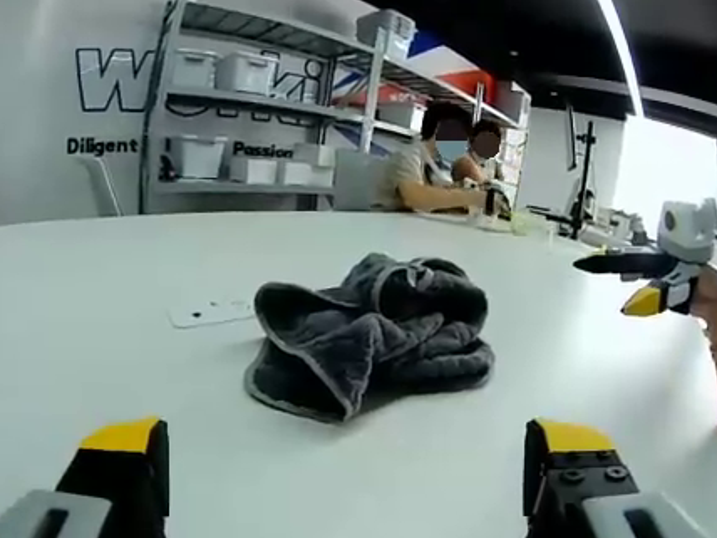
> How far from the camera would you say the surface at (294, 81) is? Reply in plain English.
The depth of the surface at (294, 81) is 100.2in.
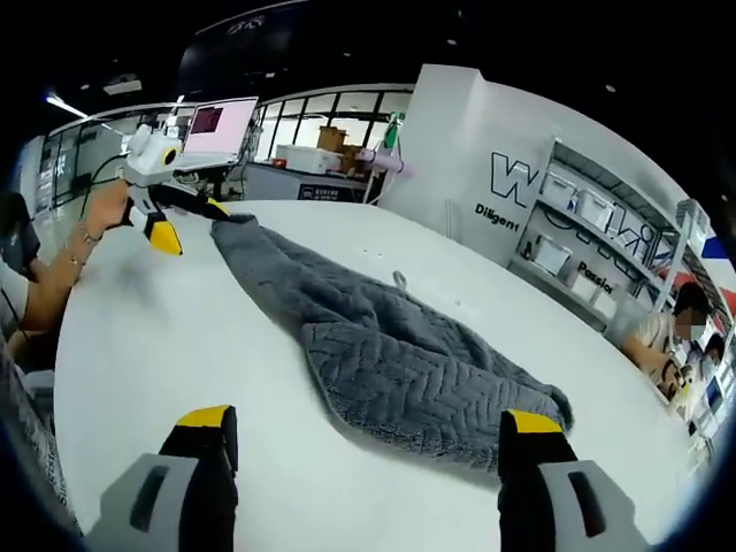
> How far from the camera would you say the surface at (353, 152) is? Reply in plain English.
The depth of the surface at (353, 152) is 108.2in.
